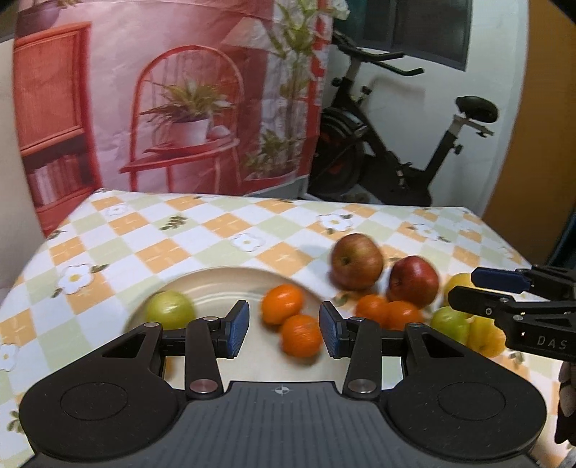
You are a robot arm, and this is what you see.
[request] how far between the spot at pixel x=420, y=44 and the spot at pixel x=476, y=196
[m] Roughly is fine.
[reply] 0.94 m
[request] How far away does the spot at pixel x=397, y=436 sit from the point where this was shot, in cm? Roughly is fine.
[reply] 4 cm
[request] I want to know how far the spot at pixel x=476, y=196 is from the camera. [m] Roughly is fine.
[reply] 1.16 m
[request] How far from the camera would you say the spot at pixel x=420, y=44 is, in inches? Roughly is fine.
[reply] 43 in
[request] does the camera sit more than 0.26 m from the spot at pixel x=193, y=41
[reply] yes
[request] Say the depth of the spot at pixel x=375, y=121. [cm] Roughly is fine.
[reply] 140 cm
